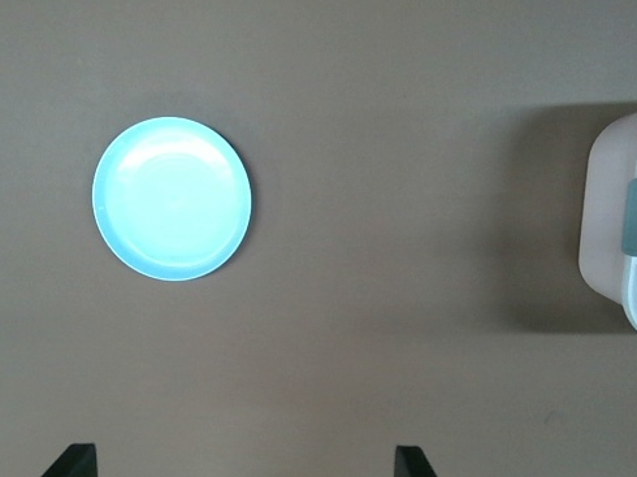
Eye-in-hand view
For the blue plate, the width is 7.2 inches.
